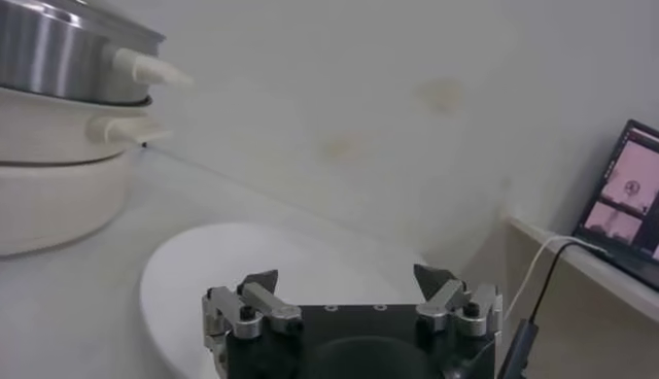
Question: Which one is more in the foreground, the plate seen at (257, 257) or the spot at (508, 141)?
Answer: Looks like the plate seen at (257, 257).

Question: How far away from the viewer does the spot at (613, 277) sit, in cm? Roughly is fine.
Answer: 47 centimeters or so.

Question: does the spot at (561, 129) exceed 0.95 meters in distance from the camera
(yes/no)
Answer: no

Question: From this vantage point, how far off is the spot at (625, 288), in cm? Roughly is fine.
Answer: Approximately 44 centimeters.

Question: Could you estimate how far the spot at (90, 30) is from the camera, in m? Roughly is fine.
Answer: About 0.26 meters.

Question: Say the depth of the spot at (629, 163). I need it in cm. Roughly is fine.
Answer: Maybe 68 centimeters.

